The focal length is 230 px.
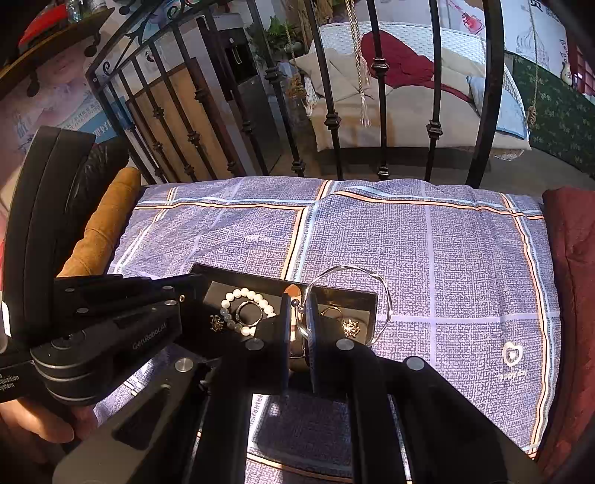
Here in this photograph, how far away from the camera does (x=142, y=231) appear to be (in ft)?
1.187

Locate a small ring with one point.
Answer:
[248, 312]

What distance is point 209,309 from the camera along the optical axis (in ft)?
0.812

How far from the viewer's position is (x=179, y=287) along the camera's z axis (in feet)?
0.486

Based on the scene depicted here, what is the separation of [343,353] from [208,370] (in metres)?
0.049

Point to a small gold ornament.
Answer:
[351,328]

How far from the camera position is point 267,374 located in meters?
0.070

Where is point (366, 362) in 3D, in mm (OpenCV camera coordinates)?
(24, 41, 67)

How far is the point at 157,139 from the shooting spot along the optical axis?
2.282 feet

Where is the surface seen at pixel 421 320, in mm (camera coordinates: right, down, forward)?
(121, 77, 188)

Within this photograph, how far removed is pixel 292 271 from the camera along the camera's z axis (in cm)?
26.1

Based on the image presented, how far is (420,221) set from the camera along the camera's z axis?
0.831 ft

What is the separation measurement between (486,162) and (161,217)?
69.5cm

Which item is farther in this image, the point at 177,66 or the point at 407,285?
the point at 177,66

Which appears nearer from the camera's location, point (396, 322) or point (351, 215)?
point (396, 322)

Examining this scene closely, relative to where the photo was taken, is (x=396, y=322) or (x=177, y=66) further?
(x=177, y=66)

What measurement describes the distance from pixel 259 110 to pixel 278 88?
2.402 feet

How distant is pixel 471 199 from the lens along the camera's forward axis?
0.255 m

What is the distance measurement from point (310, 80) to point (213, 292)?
1.078m

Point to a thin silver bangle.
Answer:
(389,300)
